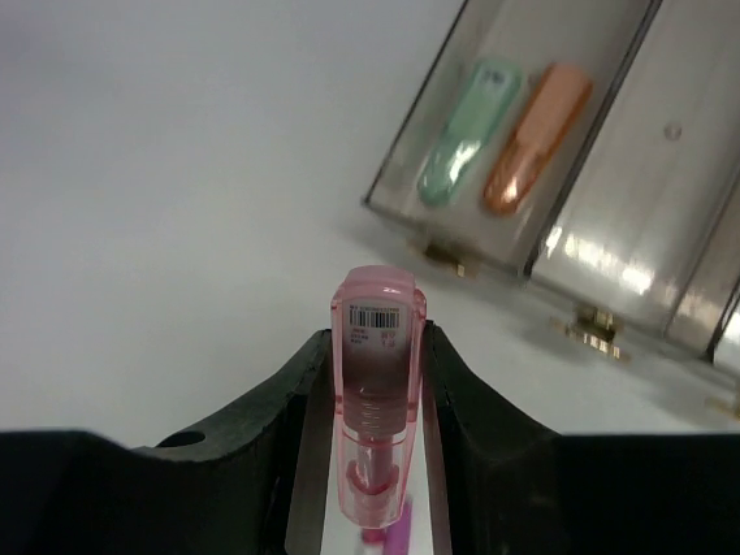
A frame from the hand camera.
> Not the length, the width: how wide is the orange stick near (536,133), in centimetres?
2.5 cm.
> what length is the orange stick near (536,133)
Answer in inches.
3.4 in.
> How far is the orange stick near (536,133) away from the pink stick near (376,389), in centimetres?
17.8 cm.
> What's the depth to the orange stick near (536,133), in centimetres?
26.4 cm.
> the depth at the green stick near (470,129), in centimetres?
27.0 cm.
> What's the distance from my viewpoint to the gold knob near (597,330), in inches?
9.0 in.
